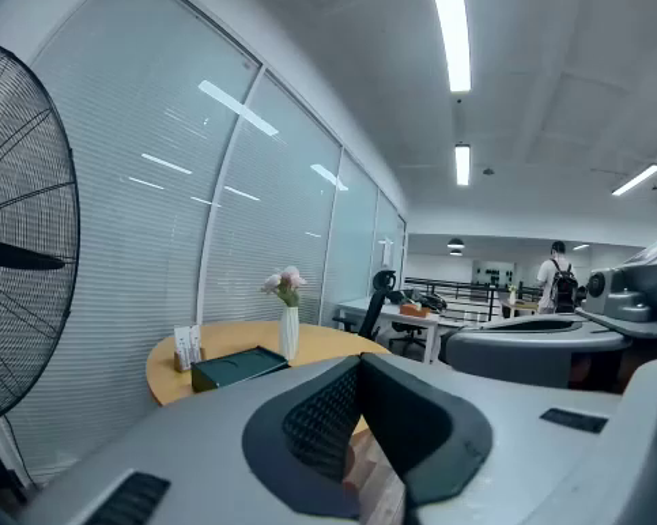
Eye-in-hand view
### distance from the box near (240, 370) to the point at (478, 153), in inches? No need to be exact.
Around 181 inches.

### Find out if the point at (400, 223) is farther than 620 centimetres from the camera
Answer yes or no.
No.

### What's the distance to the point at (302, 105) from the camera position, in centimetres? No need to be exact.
Around 145 centimetres.

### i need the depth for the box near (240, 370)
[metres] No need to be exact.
Around 0.53 metres.

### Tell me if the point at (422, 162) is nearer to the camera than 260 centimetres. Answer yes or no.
No.

